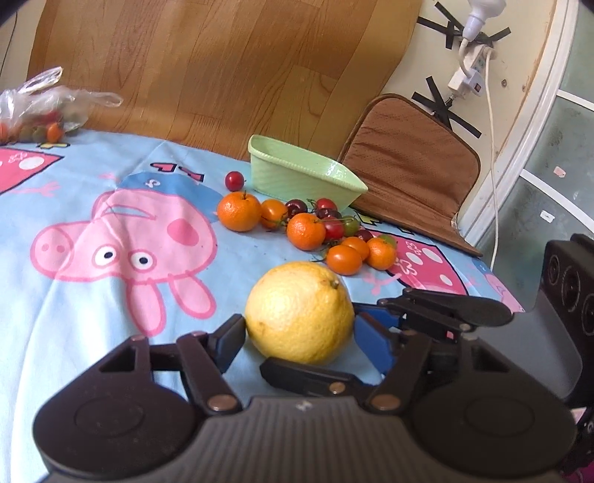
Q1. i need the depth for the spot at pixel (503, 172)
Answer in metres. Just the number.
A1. 0.580

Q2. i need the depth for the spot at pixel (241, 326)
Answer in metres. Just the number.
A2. 0.138

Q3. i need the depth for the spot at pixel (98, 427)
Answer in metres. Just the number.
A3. 0.040

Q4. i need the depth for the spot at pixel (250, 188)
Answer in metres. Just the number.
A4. 0.356

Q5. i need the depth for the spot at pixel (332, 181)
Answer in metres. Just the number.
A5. 0.343

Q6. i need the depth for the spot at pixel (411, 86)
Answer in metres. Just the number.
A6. 0.465

